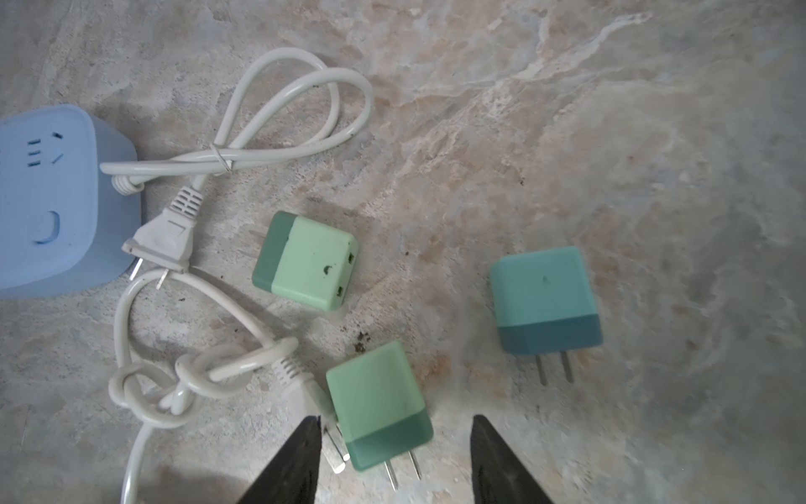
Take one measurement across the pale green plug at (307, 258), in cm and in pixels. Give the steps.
Actual size ~ 3.9 cm
Edge pixels: (293, 299), (320, 223)
Size in the image = sqrt((320 - 293)**2 + (299 - 223)**2) = 81 px
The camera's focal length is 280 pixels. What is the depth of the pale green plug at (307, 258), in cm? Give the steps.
Distance from the camera = focal length * actual size / size in the image = 280 * 3.9 / 81 = 13.5 cm
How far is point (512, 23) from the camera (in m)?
0.186
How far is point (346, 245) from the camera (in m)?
0.146
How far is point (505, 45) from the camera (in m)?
0.184
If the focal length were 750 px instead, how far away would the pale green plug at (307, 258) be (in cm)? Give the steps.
Distance from the camera = focal length * actual size / size in the image = 750 * 3.9 / 81 = 36.1 cm
